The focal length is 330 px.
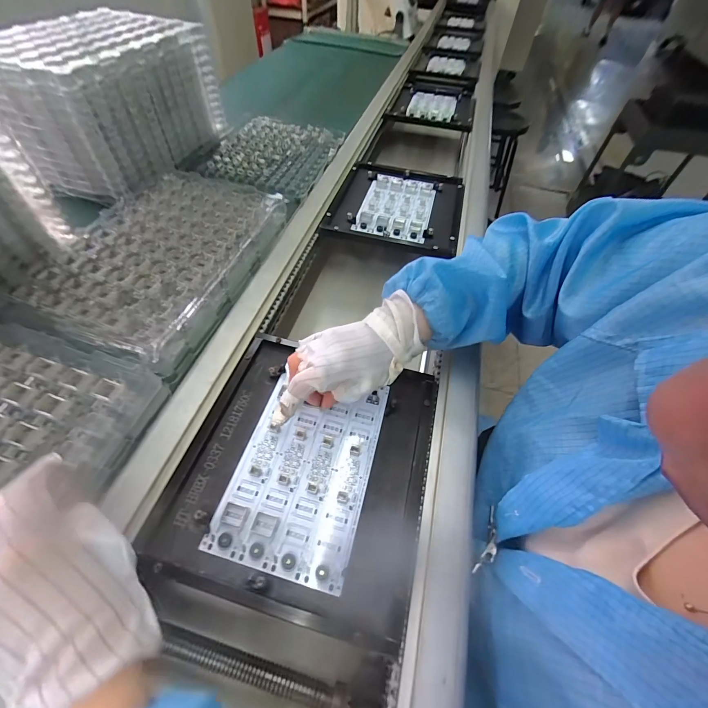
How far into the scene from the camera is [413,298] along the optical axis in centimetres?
33.6

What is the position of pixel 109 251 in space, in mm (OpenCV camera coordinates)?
(-312, -130, 416)

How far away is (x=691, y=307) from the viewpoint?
204mm

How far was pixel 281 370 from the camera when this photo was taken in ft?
1.29

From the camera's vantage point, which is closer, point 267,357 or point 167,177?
point 267,357

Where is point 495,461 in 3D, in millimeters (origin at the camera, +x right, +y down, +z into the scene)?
(151, 115, 349)

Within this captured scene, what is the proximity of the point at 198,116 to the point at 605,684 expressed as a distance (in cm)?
92.3

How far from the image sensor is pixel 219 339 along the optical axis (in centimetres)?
41.0

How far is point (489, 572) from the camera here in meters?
0.30

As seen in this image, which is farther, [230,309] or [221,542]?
[230,309]

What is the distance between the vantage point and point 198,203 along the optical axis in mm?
493

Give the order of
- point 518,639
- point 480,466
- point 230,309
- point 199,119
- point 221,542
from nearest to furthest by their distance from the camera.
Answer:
point 518,639 < point 221,542 < point 480,466 < point 230,309 < point 199,119

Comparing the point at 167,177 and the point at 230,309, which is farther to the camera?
the point at 167,177

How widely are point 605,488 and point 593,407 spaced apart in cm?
6.3

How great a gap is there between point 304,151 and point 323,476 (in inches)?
25.52

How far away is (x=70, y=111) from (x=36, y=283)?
0.24 metres

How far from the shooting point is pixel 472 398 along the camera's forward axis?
0.39m

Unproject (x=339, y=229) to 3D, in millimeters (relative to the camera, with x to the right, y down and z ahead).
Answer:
(-24, -212, 555)

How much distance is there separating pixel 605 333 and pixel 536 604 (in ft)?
0.66

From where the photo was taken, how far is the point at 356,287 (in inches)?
25.88

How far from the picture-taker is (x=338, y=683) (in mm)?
297

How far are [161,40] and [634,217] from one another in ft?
2.33

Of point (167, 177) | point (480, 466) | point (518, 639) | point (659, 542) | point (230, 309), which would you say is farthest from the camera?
point (167, 177)
